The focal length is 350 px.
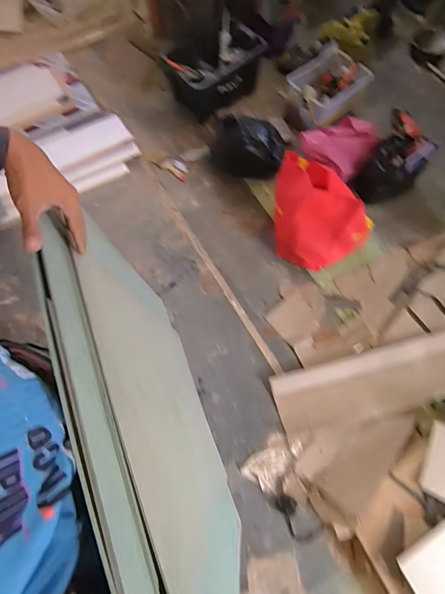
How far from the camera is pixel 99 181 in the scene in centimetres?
154.6

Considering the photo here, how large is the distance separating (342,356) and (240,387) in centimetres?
39.7

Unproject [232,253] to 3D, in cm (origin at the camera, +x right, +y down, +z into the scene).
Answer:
(4.1, -19.2, 149.1)

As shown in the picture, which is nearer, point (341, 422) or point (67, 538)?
point (67, 538)

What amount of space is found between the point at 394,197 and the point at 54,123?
1663 mm

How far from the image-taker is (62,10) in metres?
1.838

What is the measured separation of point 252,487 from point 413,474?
523mm

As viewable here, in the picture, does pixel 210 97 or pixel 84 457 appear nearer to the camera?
pixel 84 457

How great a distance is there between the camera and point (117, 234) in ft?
4.858

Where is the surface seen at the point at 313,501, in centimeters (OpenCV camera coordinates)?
(28.8, 64.4, 119.1)

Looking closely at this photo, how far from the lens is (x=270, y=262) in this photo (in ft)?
4.783

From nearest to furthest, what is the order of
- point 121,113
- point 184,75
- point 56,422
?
point 56,422, point 184,75, point 121,113

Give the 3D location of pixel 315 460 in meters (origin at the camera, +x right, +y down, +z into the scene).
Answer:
(0.307, 0.538, 1.234)

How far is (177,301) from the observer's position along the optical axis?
1.400 metres

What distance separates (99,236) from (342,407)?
38.77 inches

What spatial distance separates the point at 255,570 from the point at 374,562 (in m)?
0.357

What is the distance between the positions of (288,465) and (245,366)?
0.347 metres

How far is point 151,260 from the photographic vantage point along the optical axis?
146.7 cm

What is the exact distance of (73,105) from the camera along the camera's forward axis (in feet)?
5.449

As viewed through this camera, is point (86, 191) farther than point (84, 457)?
Yes

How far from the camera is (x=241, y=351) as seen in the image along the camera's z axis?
4.422 feet

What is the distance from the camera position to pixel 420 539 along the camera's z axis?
112.1cm

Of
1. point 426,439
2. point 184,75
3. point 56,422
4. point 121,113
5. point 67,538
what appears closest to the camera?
point 67,538
